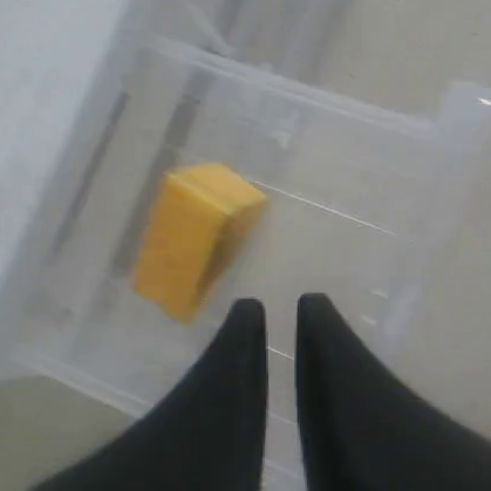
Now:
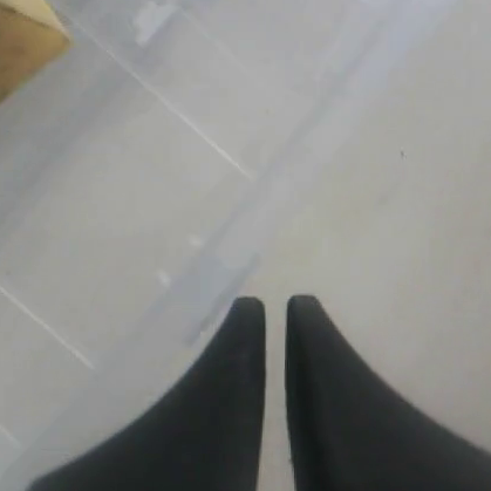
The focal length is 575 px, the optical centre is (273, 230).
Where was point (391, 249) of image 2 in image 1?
out of view
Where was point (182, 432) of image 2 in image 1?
on the gripper
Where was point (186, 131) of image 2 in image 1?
[307, 189]
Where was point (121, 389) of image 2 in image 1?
hidden
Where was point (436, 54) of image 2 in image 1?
[484, 51]
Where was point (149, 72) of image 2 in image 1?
[266, 158]
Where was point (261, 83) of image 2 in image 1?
[350, 131]
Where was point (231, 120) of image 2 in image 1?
[337, 168]
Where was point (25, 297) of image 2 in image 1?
hidden
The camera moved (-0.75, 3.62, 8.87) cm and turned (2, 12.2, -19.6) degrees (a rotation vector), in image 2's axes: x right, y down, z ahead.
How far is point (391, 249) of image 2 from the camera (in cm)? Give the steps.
Match in image 1: out of view, so can't triangulate
Estimated depth ≈ 31.3 cm
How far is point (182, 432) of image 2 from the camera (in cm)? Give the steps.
Match in image 1: it moves with the camera, so can't triangulate
Estimated depth ≈ 7.4 cm
